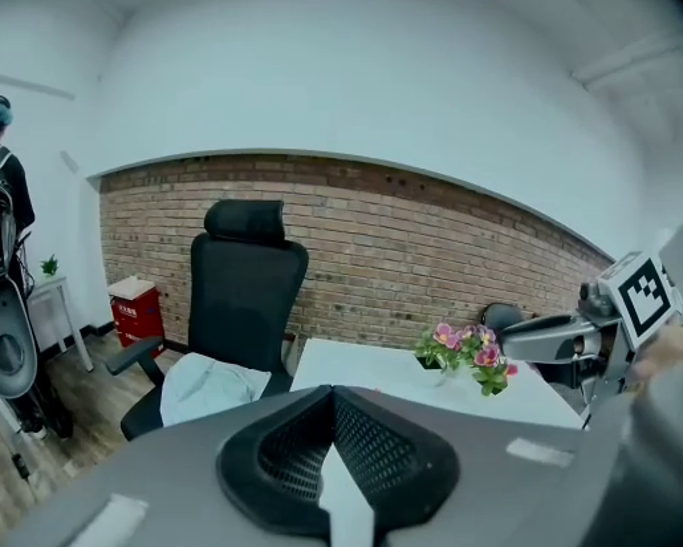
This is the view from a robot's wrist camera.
true distance the spot at (175, 405) to the black office chair at (239, 302) (m) = 0.427
measured depth of the spot at (171, 252) (m) = 1.091
the spot at (308, 190) depth value (m) = 1.036
